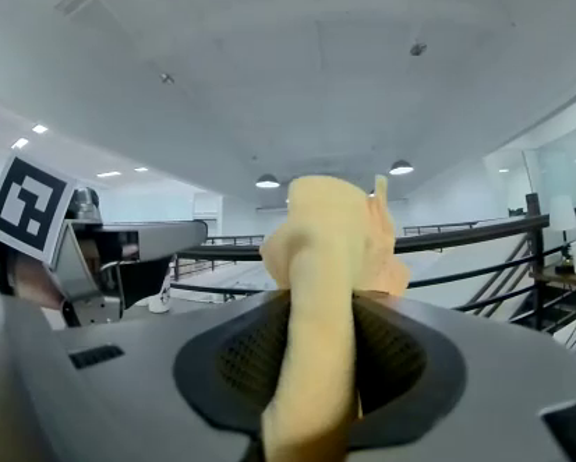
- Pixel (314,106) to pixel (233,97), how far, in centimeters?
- 154.3cm
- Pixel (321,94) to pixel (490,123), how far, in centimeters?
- 289.7cm
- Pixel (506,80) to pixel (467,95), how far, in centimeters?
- 88.5cm
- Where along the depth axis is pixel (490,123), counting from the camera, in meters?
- 1.961m
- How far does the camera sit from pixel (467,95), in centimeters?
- 217.8cm
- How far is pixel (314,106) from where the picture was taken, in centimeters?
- 351.4cm
